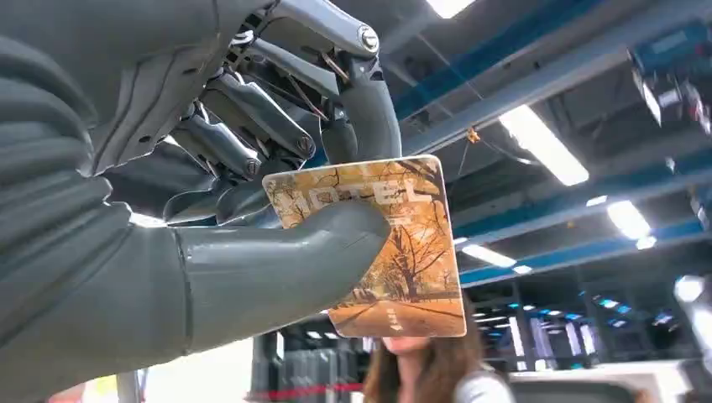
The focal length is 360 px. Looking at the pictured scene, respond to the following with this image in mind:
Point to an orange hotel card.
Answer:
[395,252]

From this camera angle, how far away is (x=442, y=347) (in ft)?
2.242

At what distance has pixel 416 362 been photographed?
27.27 inches
